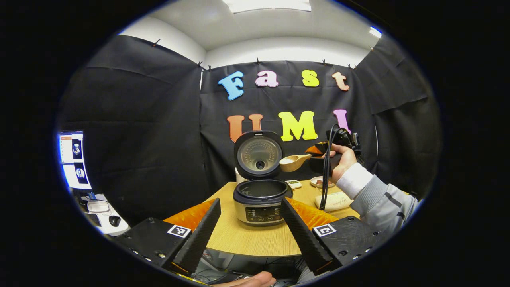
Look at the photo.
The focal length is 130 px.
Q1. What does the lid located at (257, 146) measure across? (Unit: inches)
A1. Something like 8.8in.

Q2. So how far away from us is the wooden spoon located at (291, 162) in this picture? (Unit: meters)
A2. Approximately 0.426m.

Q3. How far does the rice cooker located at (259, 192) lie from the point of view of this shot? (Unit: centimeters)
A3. Roughly 55.4cm.

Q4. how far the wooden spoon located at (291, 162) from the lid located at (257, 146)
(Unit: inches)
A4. Looks like 7.7in.

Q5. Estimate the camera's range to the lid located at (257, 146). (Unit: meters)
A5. 0.574m from the camera.

